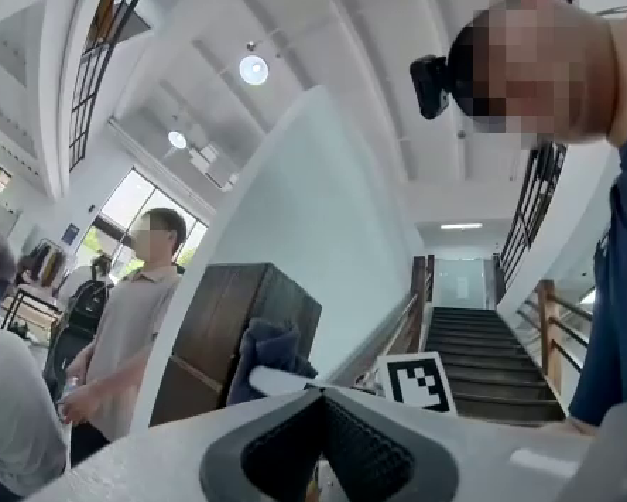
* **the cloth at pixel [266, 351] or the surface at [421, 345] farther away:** the surface at [421, 345]
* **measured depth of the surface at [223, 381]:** 0.19 m
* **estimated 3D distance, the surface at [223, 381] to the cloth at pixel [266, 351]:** 0.07 m
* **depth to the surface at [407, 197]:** 5.54 m
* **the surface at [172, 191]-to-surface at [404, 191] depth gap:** 1.00 m
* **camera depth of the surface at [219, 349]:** 0.22 m
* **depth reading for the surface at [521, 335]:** 1.85 m
